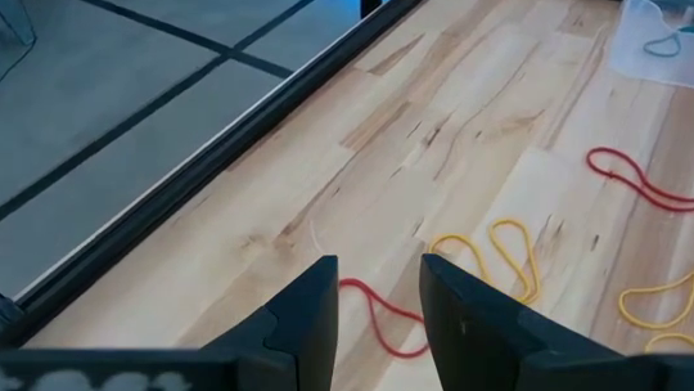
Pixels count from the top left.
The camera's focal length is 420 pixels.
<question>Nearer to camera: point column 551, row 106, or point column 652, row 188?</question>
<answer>Point column 652, row 188.</answer>
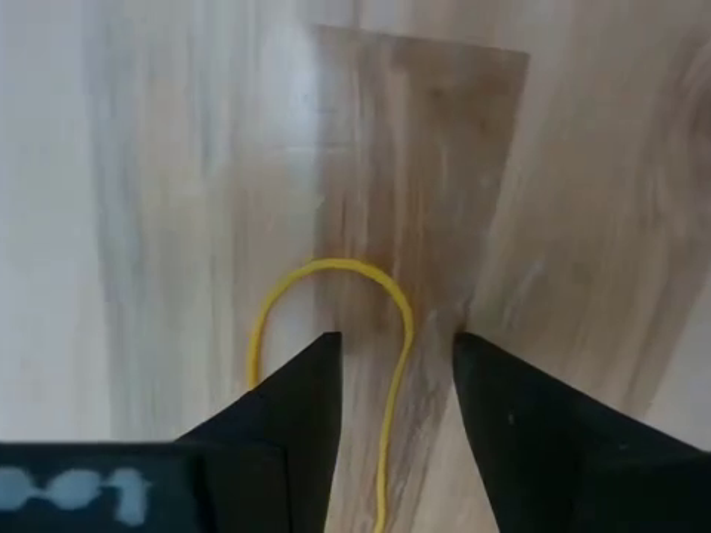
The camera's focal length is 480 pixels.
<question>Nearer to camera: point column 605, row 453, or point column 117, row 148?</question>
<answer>Point column 605, row 453.</answer>
